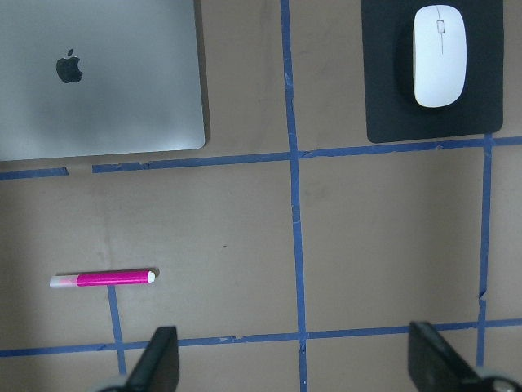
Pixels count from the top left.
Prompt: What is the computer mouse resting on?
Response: The white mouse is resting on a black mouse pad.

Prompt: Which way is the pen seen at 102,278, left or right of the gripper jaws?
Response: left

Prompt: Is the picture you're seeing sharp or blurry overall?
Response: Mostly sharp, with blurry gripper tips

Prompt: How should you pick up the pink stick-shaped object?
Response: Grip it gently across its middle

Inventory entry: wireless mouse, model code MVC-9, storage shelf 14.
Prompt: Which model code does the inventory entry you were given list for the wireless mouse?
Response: MVC-9

